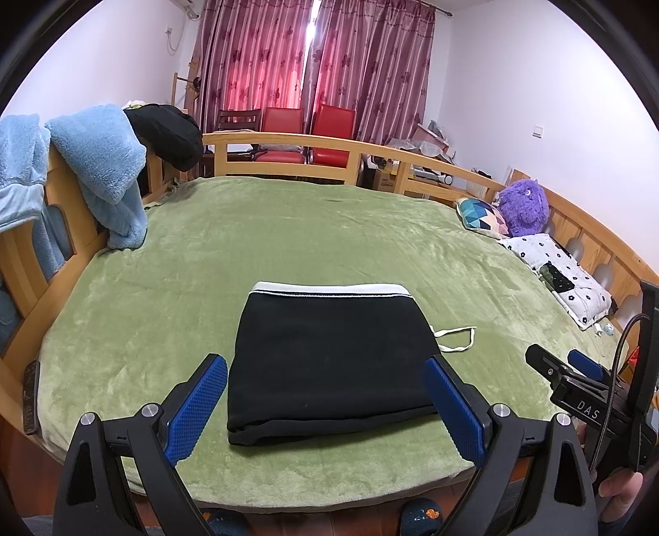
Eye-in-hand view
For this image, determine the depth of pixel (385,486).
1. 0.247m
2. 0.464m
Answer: 1
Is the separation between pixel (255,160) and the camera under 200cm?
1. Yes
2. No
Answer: 1
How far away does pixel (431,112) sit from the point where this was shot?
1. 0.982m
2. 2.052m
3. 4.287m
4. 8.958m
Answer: 2
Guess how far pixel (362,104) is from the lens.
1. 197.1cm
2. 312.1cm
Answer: 1
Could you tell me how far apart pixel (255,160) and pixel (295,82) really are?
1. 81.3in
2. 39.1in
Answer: 2
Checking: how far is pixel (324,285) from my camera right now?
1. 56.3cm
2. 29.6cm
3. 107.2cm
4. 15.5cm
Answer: 1
